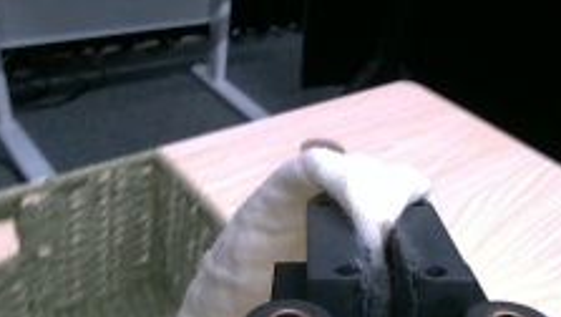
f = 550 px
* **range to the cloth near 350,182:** 0.106m
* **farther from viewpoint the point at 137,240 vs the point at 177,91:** the point at 177,91
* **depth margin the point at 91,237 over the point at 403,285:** 0.286m
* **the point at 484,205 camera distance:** 0.563m
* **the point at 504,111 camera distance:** 1.495m
